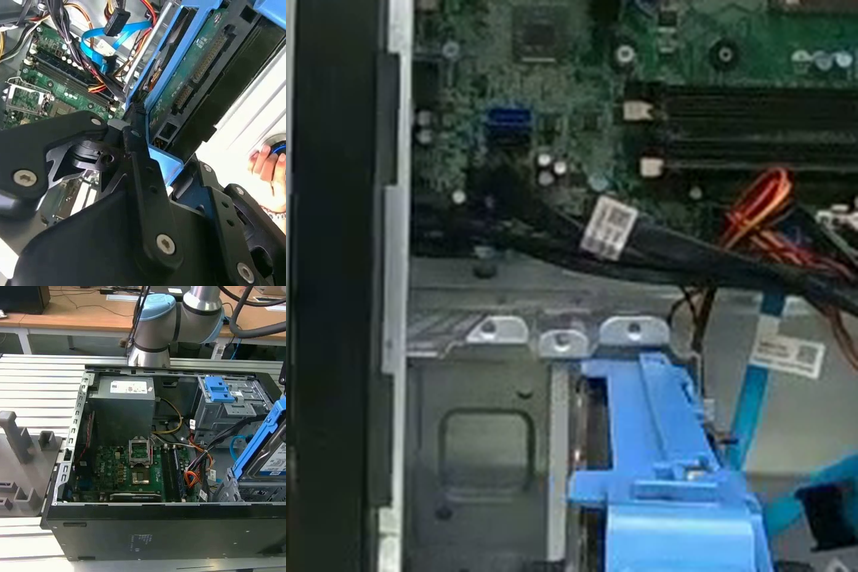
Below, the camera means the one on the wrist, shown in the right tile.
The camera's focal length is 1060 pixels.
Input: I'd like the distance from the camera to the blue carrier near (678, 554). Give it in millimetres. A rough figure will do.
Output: roughly 119 millimetres
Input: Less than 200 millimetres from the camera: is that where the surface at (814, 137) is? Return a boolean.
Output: false
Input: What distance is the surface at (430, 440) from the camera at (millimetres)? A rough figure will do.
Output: roughly 421 millimetres
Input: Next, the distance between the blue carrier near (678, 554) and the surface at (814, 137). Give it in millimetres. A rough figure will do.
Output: roughly 299 millimetres
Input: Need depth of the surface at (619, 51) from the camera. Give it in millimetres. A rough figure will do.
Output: roughly 398 millimetres
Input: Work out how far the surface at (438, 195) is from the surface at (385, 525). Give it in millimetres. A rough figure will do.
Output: roughly 166 millimetres
